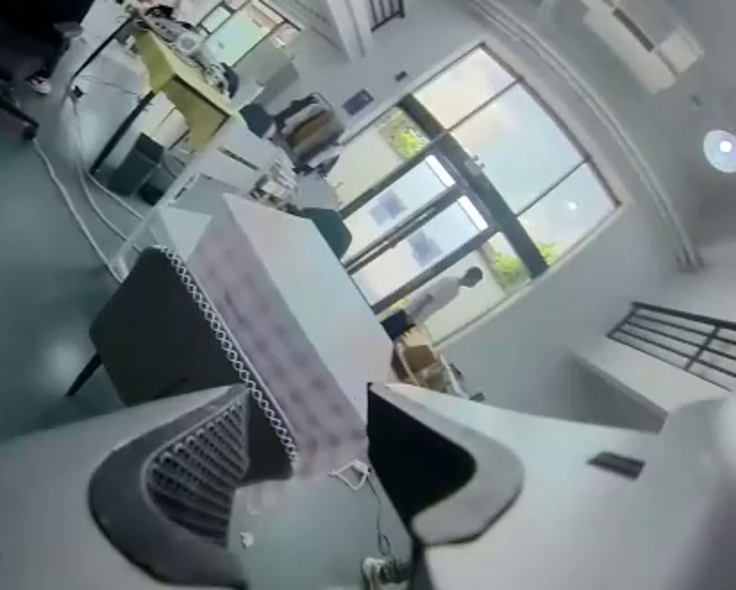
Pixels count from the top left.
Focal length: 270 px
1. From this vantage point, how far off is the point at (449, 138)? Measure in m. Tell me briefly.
Looking through the camera, the point at (449, 138) is about 3.787 meters away.
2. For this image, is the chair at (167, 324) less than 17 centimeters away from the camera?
No
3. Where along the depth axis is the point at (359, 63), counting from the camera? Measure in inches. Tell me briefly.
Along the camera's viewing axis, the point at (359, 63) is 136.9 inches out.
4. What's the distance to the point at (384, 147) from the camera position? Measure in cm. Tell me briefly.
The point at (384, 147) is at a depth of 389.6 centimeters.
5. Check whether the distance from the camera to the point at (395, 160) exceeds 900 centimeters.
No
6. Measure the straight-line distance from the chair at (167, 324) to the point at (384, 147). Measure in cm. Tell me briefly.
distance from the chair at (167, 324) to the point at (384, 147) is roughly 434.1 centimeters
